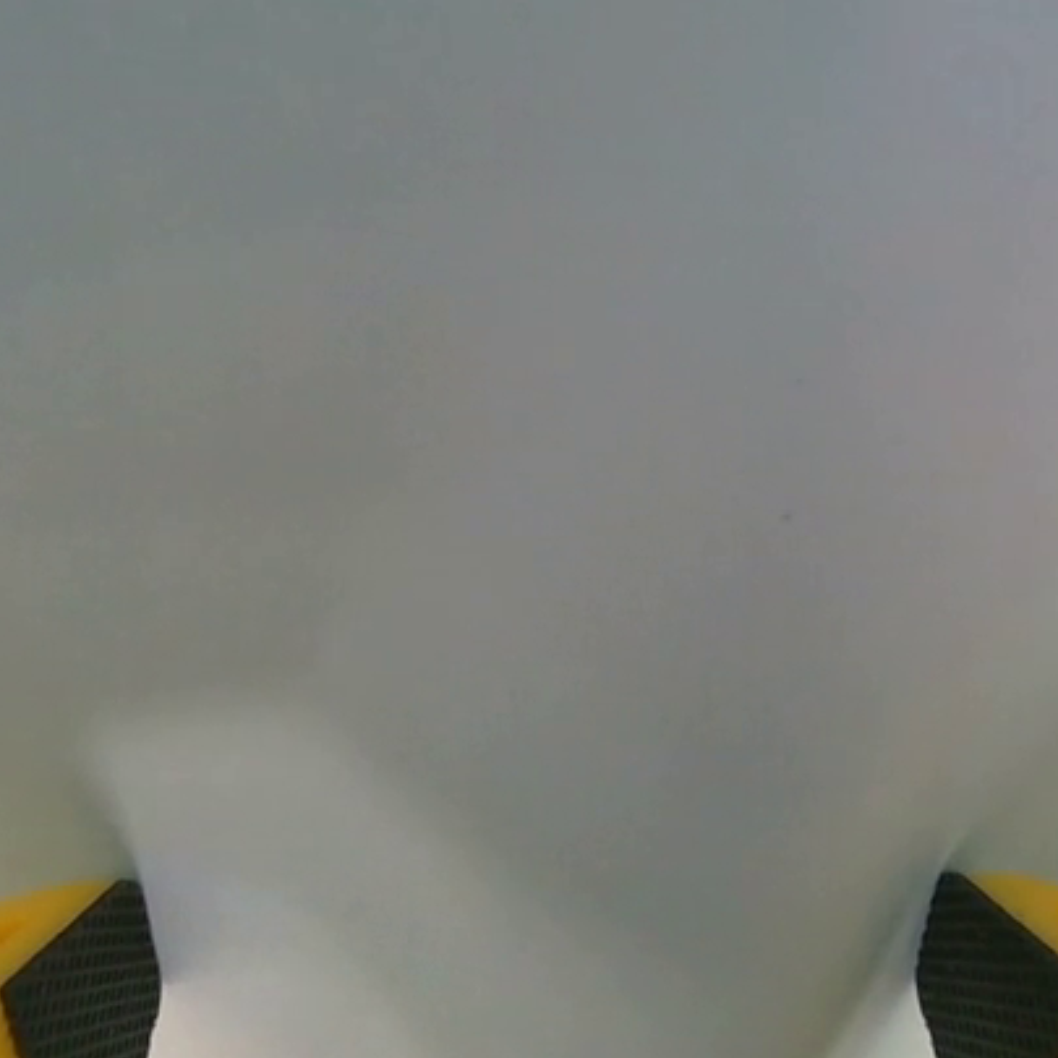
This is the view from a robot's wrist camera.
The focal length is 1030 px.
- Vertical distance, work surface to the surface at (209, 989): 0.0 in.
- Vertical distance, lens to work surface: 2.7 in.
